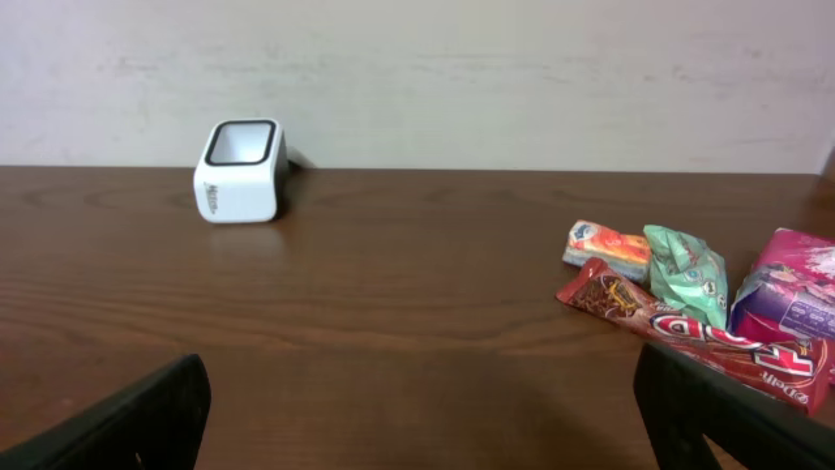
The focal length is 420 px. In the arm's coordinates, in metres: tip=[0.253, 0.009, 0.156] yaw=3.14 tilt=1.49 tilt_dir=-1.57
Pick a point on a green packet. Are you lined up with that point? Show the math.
Green packet: pixel (688, 278)
Where the gripper would land if it went straight down: below the picture
Error right in the picture ≈ 0.217 m
Error up in the picture ≈ 0.212 m
Picture right, in the arm's axes = (cos(yaw), sin(yaw)) = (cos(3.14), sin(3.14)) = (-1.000, 0.002)
Picture up, in the arm's axes = (-sin(yaw), cos(yaw)) = (-0.002, -1.000)
Move = error right * picture right + error up * picture up = 0.217 * (-1.000, 0.002) + 0.212 * (-0.002, -1.000) = (-0.217, -0.212) m
New position = tip + move = (0.253, 0.009) + (-0.217, -0.212) = (0.036, -0.203) m
Length of the move = sqrt((-0.217)^2 + (-0.212)^2) = 0.303 m
Lined up (within 0.02 m)? 0.303 >= 0.02, so no
